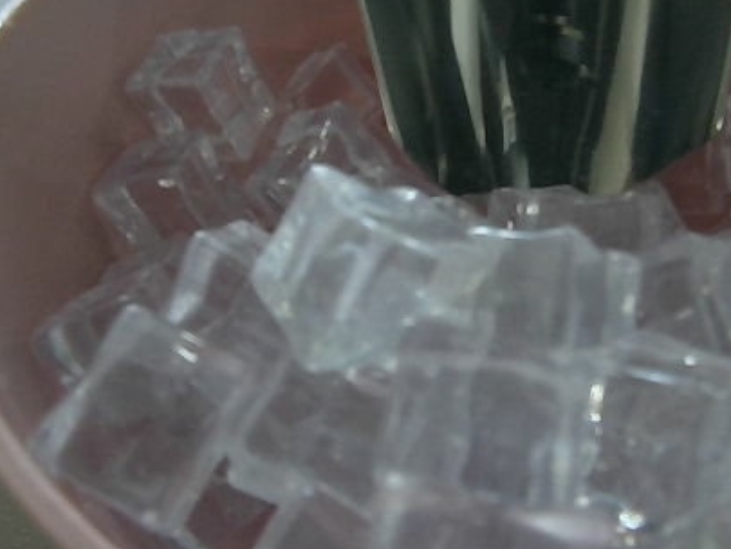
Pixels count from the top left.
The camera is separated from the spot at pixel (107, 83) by 19.2 centimeters.
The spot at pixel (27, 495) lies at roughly 9.8 centimeters from the camera.
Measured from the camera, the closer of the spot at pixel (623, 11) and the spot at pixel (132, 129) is the spot at pixel (623, 11).
